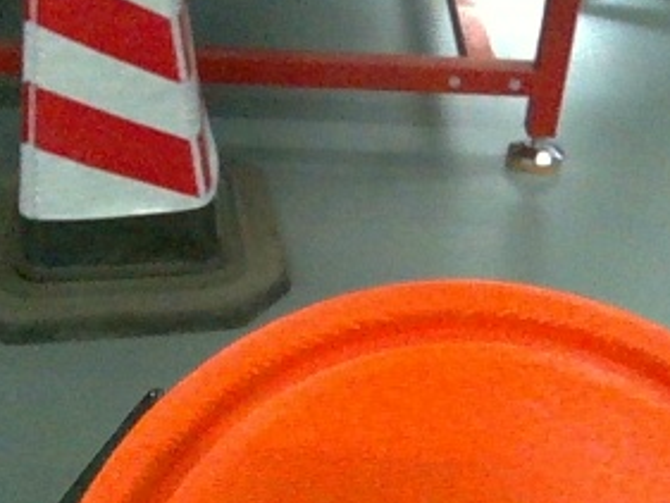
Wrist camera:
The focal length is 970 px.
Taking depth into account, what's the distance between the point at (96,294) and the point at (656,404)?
99.8 cm or so.

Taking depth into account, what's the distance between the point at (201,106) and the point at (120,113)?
9.6 cm or so.

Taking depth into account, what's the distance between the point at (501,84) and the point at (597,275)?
31.0 cm or so.

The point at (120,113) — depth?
It's roughly 98.4 cm from the lens.

